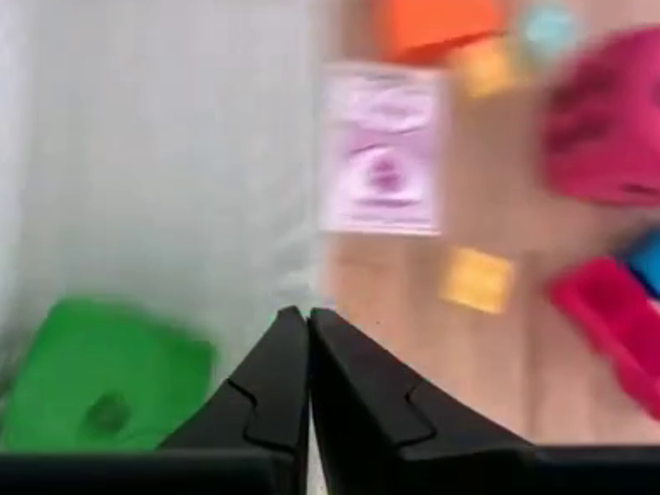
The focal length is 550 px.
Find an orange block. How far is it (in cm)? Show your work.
Position in the image: (439, 14)
Edges: (380, 11), (503, 11)
Apparent size = 503 - 380 = 123 px
Physical size ~ 7.2 cm
Depth = focal length * physical size / apparent size = 550 * 7.2 / 123 = 32.2 cm
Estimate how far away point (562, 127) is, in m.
0.320
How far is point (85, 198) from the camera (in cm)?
30.5
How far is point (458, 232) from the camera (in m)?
0.334
